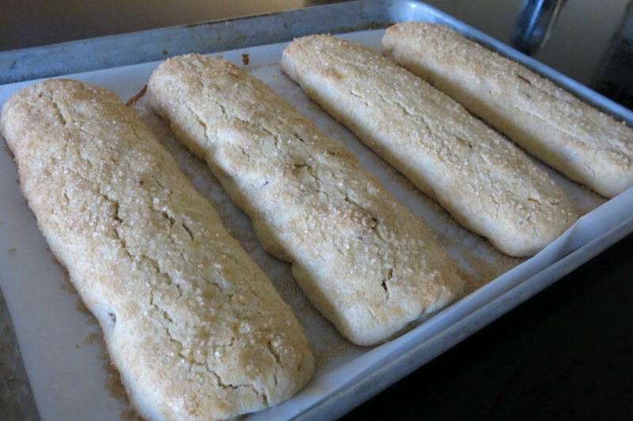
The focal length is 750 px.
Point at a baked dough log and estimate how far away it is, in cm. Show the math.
Pixel: (306, 199)
Opposite edges: (164, 62), (422, 313)
Size in the image = √((422 − 164)² + (313 − 62)²) = 360 px
Real size ≈ 22.0 cm
Distance = focal length × real size ÷ size in the image = 750 × 22.0 ÷ 360 = 45.8 cm
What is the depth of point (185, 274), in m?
0.403
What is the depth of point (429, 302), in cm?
41.9
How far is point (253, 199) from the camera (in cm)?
46.9
